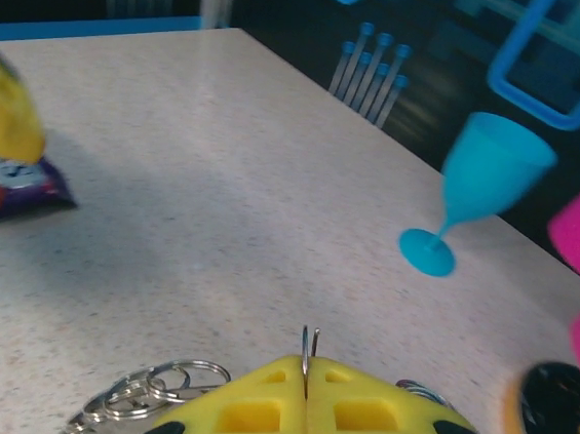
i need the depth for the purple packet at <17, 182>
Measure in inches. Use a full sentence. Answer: From where the picture was taken, the purple packet at <17, 182> is about 14.1 inches away.
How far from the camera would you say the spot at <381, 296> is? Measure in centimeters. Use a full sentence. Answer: The spot at <381, 296> is at a depth of 41.1 centimeters.
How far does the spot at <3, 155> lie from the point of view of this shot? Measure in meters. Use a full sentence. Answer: The spot at <3, 155> sits 0.191 meters from the camera.
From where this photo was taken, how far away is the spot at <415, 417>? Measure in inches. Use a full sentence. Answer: Relative to the camera, the spot at <415, 417> sits at a depth of 2.5 inches.
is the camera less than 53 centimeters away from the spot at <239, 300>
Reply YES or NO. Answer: YES.
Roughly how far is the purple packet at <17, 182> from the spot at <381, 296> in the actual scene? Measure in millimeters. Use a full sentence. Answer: As the crow flies, the purple packet at <17, 182> to the spot at <381, 296> is 356 millimeters.
